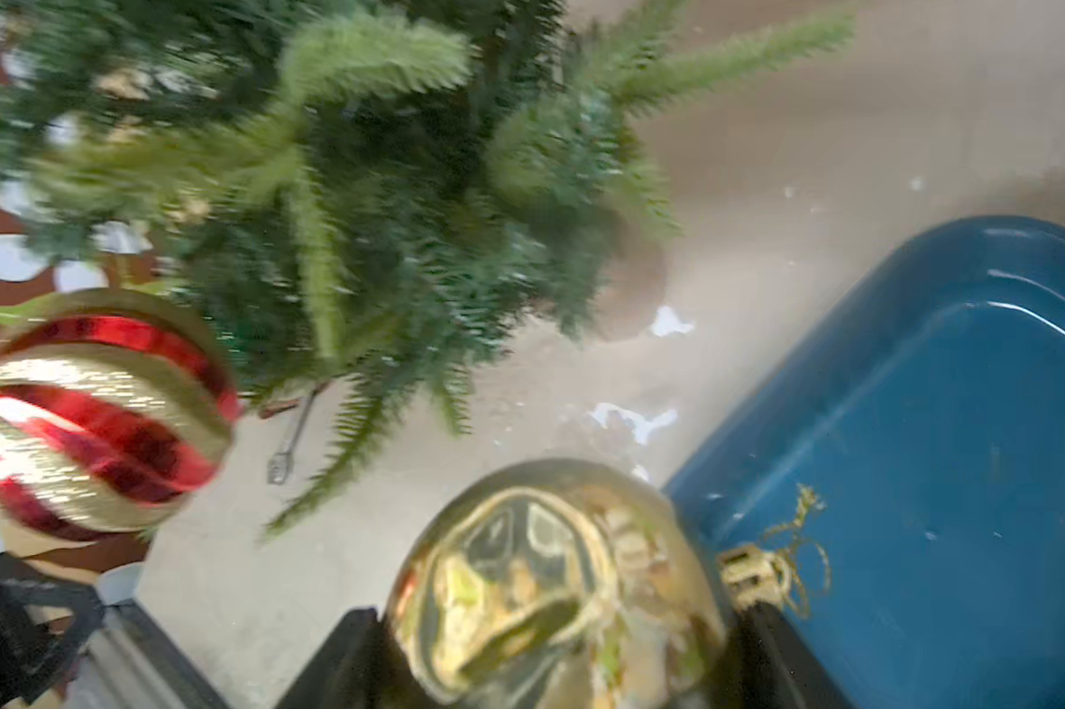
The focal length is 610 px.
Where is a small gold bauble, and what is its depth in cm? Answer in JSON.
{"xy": [564, 646], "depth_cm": 7.6}
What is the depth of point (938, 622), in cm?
28.2
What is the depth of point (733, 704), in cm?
7.7
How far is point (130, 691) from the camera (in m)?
0.615
